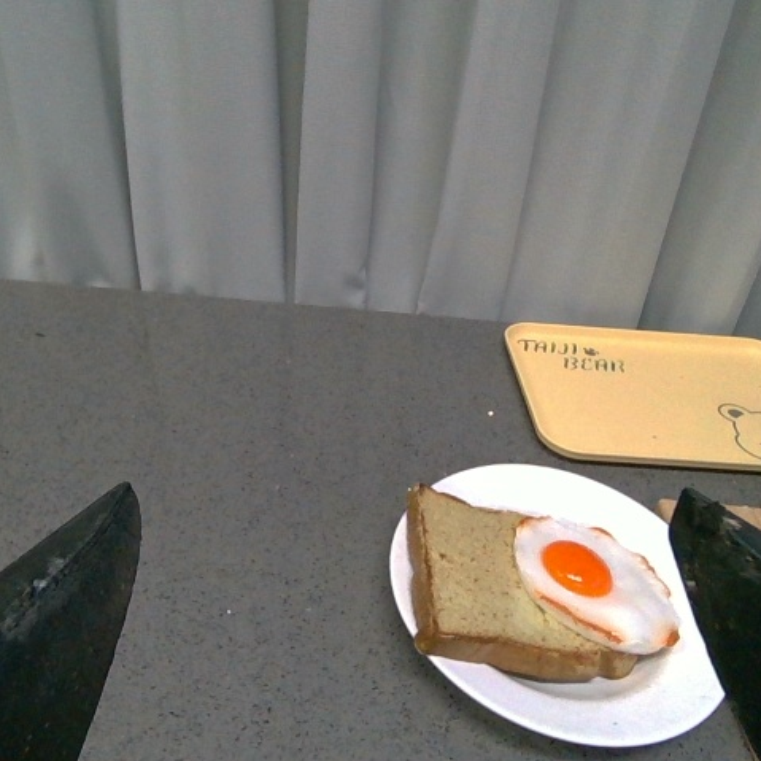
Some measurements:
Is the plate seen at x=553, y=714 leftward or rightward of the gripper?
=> Right.
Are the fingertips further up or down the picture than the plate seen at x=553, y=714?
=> Up.
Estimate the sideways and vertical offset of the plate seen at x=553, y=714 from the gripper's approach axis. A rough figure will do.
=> Right 10 centimetres, down 24 centimetres.
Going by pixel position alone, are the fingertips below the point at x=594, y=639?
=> No.
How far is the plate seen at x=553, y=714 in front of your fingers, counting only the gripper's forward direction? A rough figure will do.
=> Approx. 12 centimetres.
